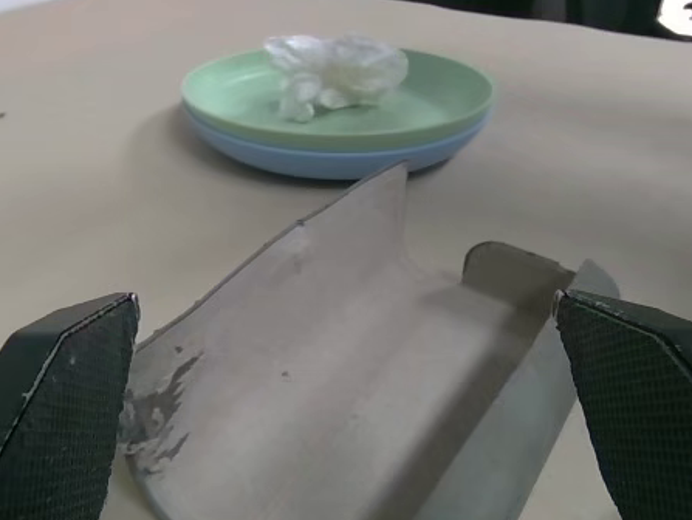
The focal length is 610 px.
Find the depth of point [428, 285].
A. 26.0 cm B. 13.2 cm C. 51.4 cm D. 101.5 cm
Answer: A
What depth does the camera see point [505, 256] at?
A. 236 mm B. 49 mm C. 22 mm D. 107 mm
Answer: A
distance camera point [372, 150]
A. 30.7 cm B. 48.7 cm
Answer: A
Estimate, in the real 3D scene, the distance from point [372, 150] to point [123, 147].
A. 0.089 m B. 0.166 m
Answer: B
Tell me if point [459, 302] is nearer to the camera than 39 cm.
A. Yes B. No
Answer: A
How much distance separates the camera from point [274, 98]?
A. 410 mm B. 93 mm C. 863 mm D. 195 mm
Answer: A
